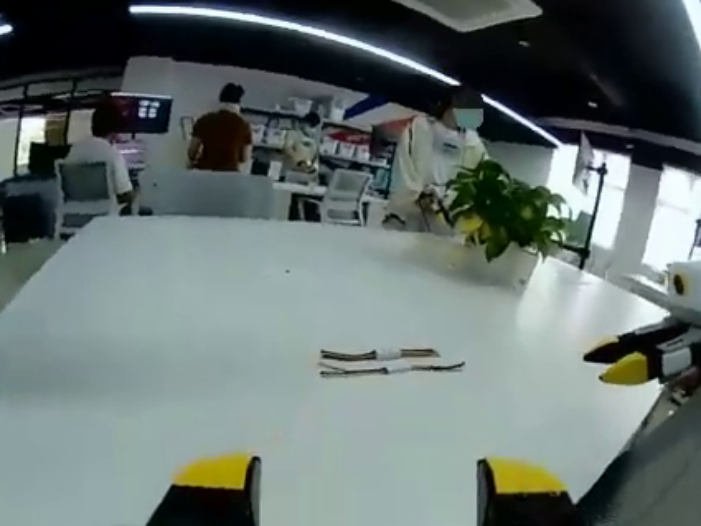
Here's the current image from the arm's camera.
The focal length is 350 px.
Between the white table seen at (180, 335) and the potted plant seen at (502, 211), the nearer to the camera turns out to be the white table.
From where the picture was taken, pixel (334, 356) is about 0.4 m away.
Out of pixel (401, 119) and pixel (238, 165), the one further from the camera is pixel (401, 119).
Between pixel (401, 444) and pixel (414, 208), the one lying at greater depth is pixel (414, 208).
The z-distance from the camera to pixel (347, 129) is 6.2 m.
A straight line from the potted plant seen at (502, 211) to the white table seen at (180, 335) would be 0.8 m long.
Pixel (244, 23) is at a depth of 3.9 m.
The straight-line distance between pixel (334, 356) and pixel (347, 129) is 6.3 m.
